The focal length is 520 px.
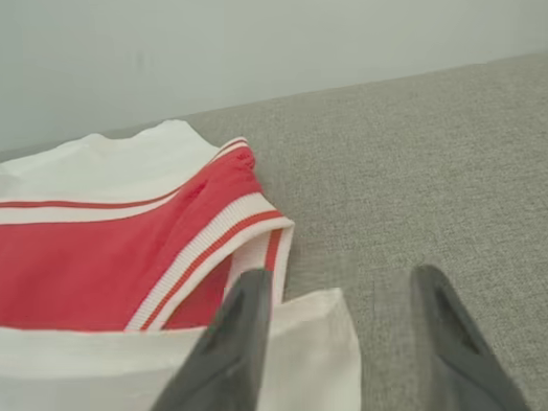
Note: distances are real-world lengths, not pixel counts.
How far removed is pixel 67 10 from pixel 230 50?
0.456 ft

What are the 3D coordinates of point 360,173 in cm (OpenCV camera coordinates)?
(4.0, -1.5, 24.0)

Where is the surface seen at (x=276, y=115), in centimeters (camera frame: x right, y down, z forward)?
(0.3, -5.5, 32.9)

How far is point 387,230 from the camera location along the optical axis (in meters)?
0.20

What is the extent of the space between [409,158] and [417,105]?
6.9 cm

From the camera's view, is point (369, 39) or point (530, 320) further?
point (369, 39)

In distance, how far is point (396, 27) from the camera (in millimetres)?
481

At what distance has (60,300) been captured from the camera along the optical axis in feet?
0.69

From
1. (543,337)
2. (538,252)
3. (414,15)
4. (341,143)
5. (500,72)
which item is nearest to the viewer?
(543,337)

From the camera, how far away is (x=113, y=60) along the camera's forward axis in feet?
1.69

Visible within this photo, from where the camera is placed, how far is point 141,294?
0.631ft

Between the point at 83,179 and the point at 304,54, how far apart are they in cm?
27.4

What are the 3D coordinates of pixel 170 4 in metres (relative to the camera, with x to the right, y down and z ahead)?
(-0.085, -0.171, 0.487)

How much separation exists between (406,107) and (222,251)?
0.17 m

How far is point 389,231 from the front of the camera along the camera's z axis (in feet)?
0.65

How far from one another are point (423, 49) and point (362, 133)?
0.837ft

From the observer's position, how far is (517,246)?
0.18 m

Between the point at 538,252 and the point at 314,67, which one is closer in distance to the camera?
the point at 538,252

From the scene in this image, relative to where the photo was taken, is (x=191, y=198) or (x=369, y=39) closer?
(x=191, y=198)

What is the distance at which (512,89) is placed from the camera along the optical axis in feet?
0.96

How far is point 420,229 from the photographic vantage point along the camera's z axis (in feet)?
0.64

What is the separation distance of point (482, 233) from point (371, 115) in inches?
5.07

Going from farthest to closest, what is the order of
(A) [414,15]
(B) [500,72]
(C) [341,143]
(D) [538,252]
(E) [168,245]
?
(A) [414,15] > (B) [500,72] > (C) [341,143] > (E) [168,245] > (D) [538,252]
